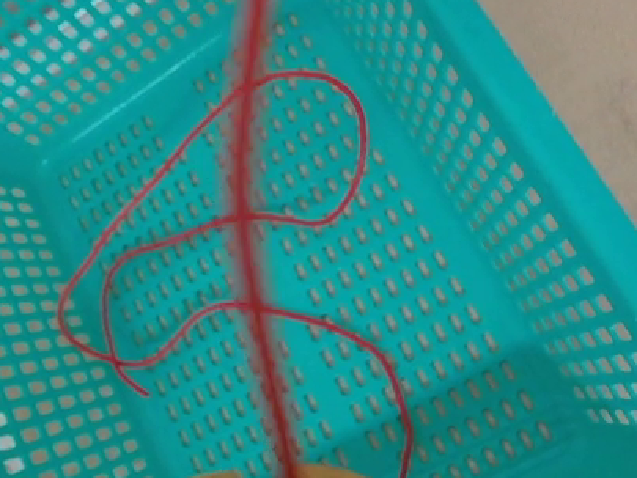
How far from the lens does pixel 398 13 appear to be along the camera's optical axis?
0.817 ft

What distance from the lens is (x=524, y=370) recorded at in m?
0.286

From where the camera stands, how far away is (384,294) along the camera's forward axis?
0.308 metres

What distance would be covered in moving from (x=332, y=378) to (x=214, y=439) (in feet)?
0.234

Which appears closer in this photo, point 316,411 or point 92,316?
point 316,411

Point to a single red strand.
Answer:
(257,294)

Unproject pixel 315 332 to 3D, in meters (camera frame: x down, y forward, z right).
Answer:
(0.048, 0.314, -0.002)

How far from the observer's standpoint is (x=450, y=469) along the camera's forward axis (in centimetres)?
29.0

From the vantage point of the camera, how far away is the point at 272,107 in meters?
0.336

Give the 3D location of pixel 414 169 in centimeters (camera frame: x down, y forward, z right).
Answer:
(-3.4, 31.1, 4.6)

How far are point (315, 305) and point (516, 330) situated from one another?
9.6 cm

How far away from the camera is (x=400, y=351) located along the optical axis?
0.302 metres

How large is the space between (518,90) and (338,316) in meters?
0.145

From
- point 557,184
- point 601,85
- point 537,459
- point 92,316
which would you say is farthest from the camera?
point 92,316

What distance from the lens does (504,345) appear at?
0.291 metres

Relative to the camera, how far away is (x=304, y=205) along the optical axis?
12.77 inches

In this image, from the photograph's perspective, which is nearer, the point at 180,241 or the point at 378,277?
the point at 378,277

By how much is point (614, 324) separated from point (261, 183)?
0.185m
